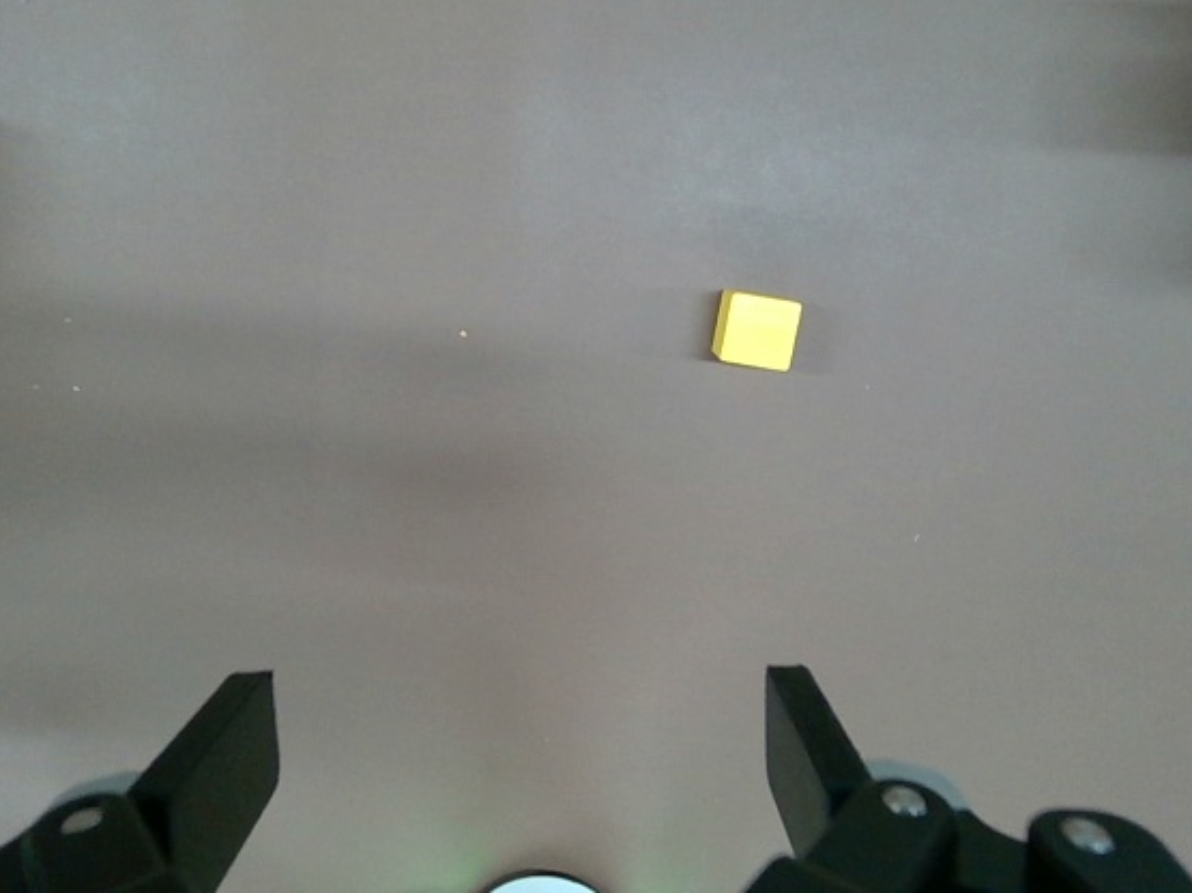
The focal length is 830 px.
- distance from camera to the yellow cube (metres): 0.588
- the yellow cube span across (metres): 0.054
